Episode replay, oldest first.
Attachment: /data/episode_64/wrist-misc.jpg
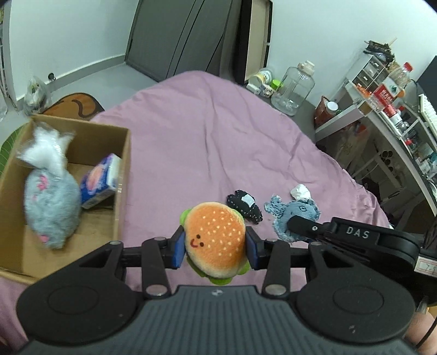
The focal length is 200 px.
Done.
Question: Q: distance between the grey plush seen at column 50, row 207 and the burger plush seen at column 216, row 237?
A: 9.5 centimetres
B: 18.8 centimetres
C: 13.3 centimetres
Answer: B

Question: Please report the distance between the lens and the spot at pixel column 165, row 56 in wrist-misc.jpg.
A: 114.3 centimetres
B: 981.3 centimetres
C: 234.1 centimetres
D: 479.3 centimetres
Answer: A

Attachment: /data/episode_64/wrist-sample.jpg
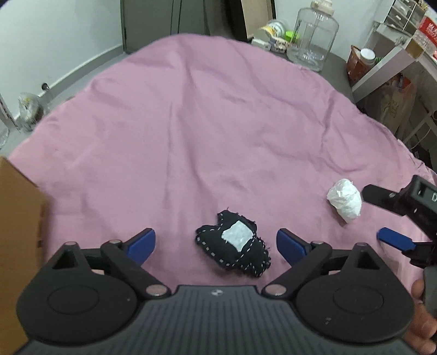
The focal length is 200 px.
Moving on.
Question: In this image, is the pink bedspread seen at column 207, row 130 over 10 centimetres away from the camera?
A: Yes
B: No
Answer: A

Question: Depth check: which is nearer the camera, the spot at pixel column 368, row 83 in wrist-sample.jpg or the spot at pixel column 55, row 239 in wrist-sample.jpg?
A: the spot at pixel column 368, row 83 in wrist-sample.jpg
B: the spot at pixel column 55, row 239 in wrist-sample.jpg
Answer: B

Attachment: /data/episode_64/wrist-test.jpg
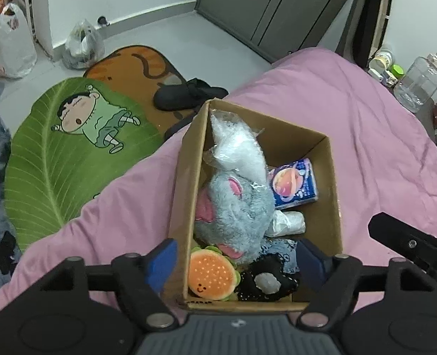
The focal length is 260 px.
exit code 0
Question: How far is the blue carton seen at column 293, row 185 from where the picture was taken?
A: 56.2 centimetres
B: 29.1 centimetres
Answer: B

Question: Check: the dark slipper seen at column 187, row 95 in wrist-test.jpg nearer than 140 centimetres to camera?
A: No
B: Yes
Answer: B

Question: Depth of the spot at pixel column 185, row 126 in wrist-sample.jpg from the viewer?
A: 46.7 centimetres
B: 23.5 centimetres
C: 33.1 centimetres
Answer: B

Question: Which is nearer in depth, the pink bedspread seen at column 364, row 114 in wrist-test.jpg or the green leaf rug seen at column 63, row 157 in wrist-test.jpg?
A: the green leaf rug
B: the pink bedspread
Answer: B

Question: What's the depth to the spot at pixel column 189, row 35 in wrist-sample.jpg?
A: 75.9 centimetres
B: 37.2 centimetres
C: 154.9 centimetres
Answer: B

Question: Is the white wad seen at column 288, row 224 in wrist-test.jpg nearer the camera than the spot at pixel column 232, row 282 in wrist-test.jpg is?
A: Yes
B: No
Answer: B

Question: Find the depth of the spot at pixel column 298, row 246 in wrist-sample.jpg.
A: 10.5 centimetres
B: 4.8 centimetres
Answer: A

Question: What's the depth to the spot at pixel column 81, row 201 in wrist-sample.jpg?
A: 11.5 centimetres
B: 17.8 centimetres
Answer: B

